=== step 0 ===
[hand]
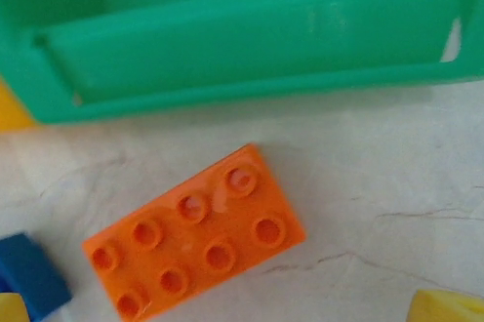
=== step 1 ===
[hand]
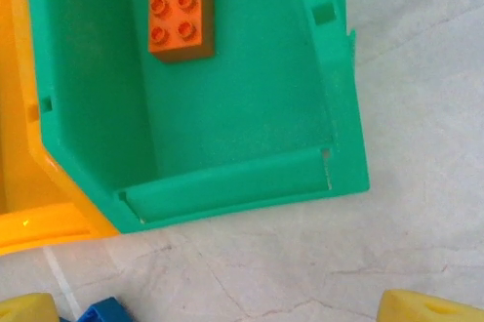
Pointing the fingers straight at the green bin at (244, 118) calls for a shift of 0.6in to the right and 0.2in up.
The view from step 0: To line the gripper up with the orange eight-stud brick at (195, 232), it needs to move 0.2in to the left.
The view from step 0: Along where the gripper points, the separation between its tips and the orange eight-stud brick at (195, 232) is 1.0in.
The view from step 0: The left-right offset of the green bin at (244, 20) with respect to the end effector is 0.2in to the right.
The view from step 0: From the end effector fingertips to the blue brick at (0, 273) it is 3.1in.
